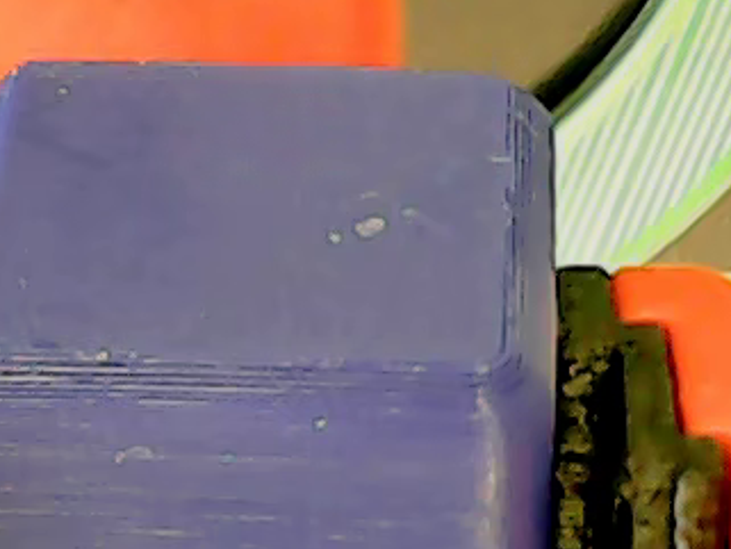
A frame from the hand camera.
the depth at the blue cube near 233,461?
10.6 centimetres
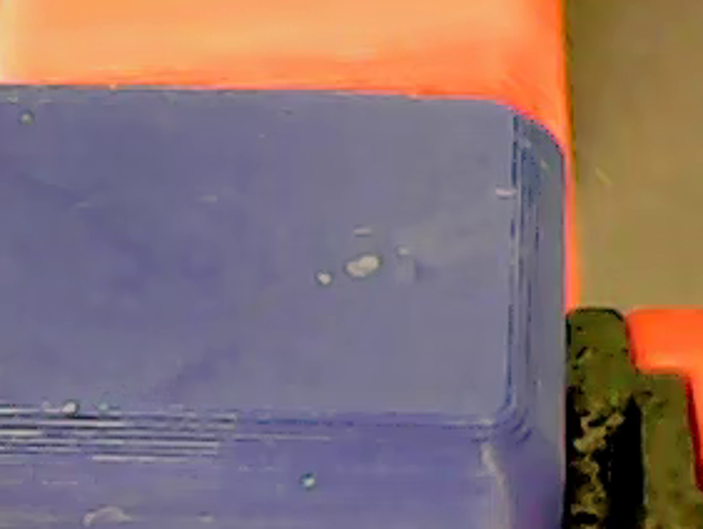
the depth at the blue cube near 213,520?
10.5 centimetres
